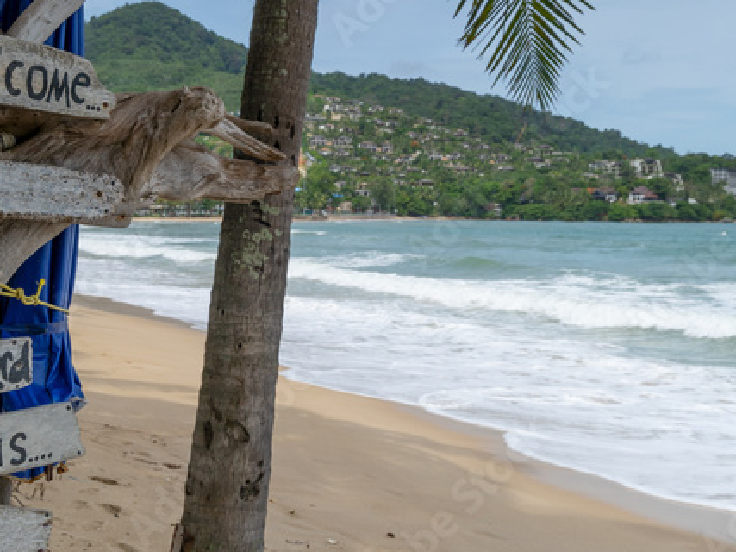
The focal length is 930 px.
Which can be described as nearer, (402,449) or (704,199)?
(402,449)

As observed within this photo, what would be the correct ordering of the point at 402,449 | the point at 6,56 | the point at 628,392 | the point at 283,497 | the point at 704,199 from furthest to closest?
the point at 704,199 → the point at 628,392 → the point at 402,449 → the point at 283,497 → the point at 6,56

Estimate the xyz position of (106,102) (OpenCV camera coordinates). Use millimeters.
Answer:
(-602, -398, 2092)

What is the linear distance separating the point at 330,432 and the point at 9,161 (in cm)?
707

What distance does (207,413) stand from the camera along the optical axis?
9.13 feet

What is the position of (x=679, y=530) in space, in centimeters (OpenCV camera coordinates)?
(217, 177, 681)

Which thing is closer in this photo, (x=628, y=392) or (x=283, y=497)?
(x=283, y=497)

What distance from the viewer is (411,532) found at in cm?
621

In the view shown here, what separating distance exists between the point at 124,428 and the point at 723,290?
2124 cm

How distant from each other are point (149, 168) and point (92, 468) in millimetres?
4473

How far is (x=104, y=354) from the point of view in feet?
39.7

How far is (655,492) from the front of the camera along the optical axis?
762cm

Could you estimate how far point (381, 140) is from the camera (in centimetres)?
4390

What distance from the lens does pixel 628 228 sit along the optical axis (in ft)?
266

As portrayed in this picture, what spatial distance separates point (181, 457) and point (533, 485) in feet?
9.10

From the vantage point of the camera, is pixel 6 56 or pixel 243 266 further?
pixel 243 266

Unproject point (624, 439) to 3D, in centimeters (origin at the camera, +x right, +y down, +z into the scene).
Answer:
(246, 156, 931)

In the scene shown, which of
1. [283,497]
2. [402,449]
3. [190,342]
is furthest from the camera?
[190,342]

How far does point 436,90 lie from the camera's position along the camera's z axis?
39.8 meters

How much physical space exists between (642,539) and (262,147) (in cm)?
500

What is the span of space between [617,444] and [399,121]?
34.0 metres

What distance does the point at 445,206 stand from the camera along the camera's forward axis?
68.8m

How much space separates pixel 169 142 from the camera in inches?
87.1
